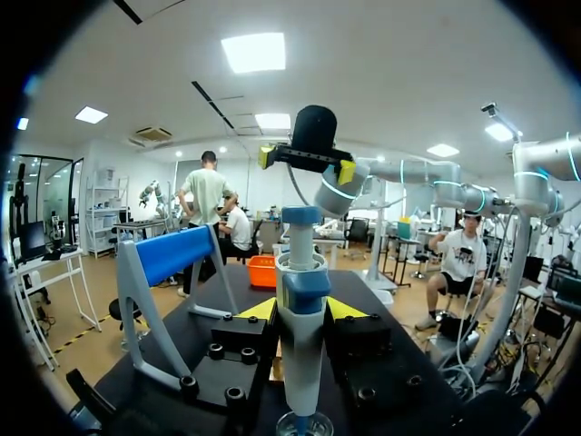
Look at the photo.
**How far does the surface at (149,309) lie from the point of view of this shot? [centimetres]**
I'd estimate 18.4 centimetres.

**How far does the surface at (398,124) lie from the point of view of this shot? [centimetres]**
I'd estimate 271.9 centimetres.

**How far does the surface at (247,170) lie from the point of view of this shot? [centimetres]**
I'd estimate 544.9 centimetres.

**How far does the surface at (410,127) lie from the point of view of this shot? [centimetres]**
I'd estimate 269.2 centimetres.

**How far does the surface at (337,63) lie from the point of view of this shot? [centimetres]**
I'd estimate 145.1 centimetres.

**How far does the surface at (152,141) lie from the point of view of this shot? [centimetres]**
I'd estimate 321.8 centimetres.

